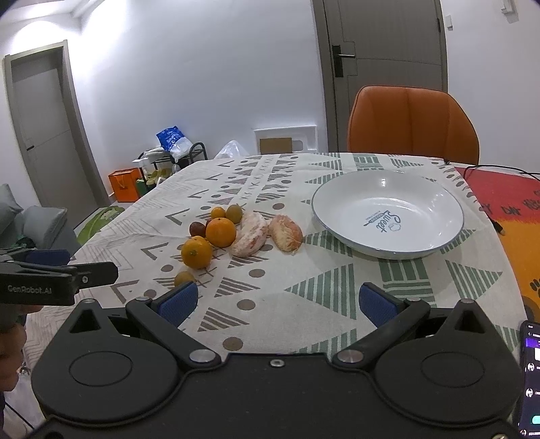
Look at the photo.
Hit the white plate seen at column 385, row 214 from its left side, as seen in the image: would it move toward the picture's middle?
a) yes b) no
b)
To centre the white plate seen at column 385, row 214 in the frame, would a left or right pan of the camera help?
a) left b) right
b)
